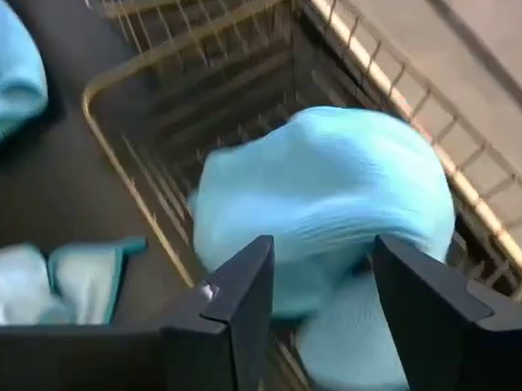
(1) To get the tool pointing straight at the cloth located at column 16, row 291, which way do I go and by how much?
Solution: left: 23.3 cm / down: 11.3 cm
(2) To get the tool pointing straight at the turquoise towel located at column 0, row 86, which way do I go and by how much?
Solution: left: 30.0 cm / up: 3.4 cm
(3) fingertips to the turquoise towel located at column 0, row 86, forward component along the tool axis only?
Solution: 25.6 cm
